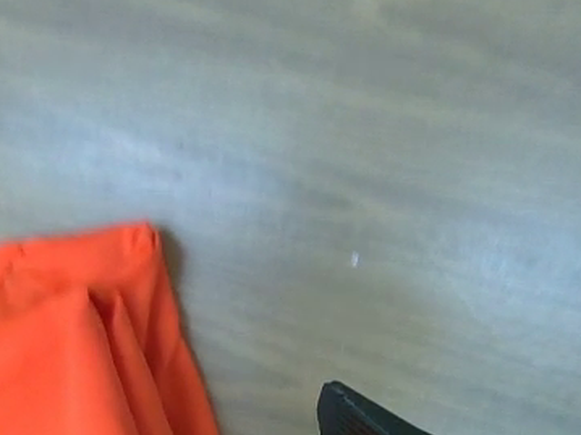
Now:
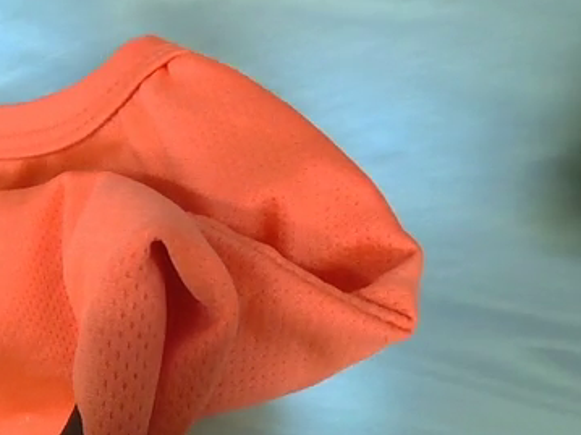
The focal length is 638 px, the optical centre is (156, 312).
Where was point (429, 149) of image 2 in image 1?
out of view
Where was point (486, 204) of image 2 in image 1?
out of view
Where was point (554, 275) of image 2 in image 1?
out of view
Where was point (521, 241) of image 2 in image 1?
out of view
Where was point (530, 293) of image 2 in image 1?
out of view
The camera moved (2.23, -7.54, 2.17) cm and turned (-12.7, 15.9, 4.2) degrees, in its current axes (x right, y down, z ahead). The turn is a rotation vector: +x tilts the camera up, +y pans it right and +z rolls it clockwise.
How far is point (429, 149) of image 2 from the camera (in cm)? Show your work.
In image 1: out of view, so can't triangulate
Estimated depth ≈ 20.2 cm
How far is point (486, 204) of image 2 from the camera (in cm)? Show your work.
In image 1: out of view, so can't triangulate
Estimated depth ≈ 20.6 cm
